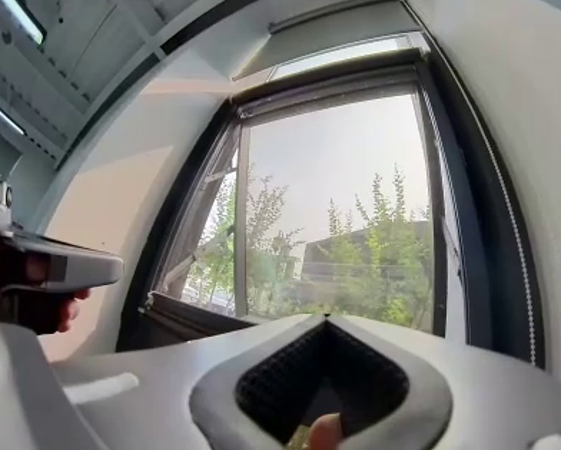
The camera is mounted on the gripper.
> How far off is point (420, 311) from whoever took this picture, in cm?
51.5
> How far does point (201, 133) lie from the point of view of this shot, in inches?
27.9
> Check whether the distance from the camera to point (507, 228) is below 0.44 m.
Yes
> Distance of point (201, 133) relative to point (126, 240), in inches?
16.2
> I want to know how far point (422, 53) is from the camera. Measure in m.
0.428
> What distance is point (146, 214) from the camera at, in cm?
56.1
